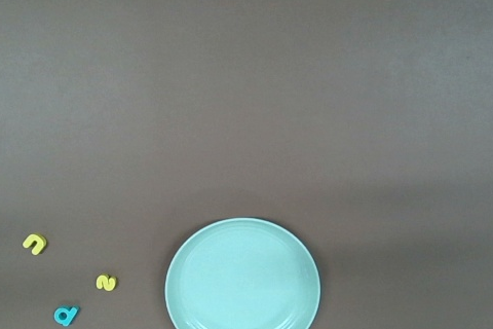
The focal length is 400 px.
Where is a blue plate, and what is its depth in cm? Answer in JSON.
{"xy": [243, 280], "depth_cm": 52.5}
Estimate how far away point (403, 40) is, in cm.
46.3
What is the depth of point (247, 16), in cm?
46.0
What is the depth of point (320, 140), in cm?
48.8
